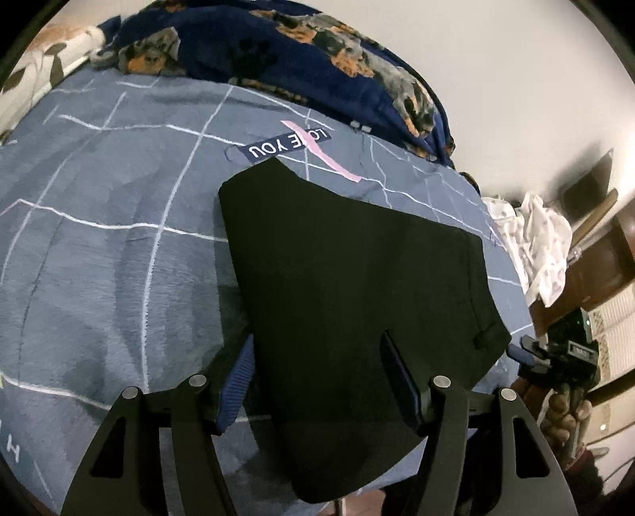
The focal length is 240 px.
Q: Need depth of the black pants @ <349, 286> from the camera. Answer in a sentence.
A: The black pants @ <349, 286> lie at roughly 15.1 cm from the camera.
Q: Distance of the surface at <247, 429> from the lens? Answer in a sentence.
A: The surface at <247, 429> is at a depth of 11.5 cm.
Q: Along the camera's viewing axis, how much farther is the surface at <185, 238> than the surface at <233, 394>? Answer in a sentence.
A: The distance from the camera to the surface at <185, 238> minus the distance to the surface at <233, 394> comes out to 7.4 cm.
Q: So how far away from us is the surface at <287, 60> in this picture? Answer in a sentence.
A: Seen from the camera, the surface at <287, 60> lies at a depth of 25.0 cm.
Q: Given the surface at <523, 331> and the surface at <210, 408>, return the one farther from the camera. Answer in a sentence.
A: Between the surface at <523, 331> and the surface at <210, 408>, the object deeper in the scene is the surface at <523, 331>.
Q: how far apart the black pants @ <349, 286> and the surface at <247, 429>
Answer in a sentence.
A: Measured point to point, the black pants @ <349, 286> and the surface at <247, 429> are 10.8 cm apart.
Q: need distance the surface at <517, 228> to the surface at <523, 331>
Answer in a sentence.
A: The Euclidean distance from the surface at <517, 228> to the surface at <523, 331> measures 66.7 cm.
Q: Please report the distance between the lens and the surface at <517, 228>. Answer in a sentence.
A: From the viewpoint of this photo, the surface at <517, 228> is 82.2 cm away.
